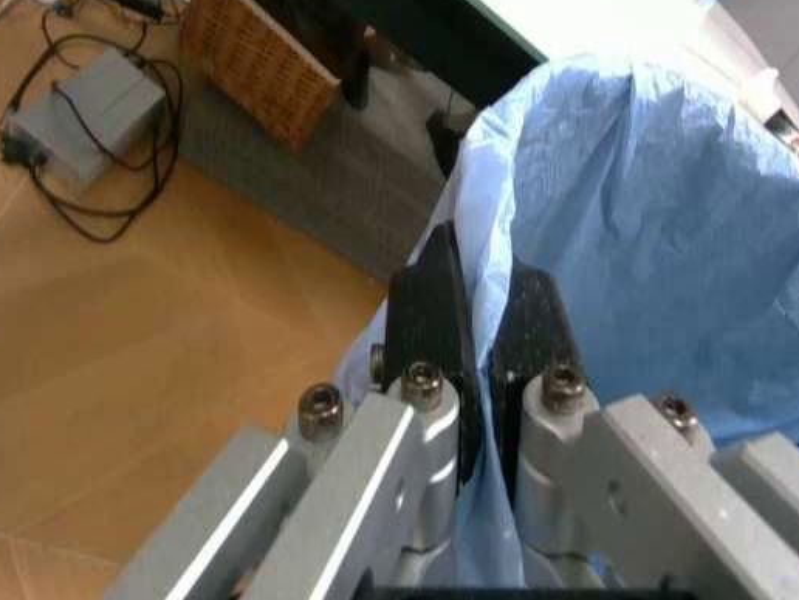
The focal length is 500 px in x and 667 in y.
Edge to edge, how wide is the wicker basket?
Answer:
approx. 17.1 centimeters
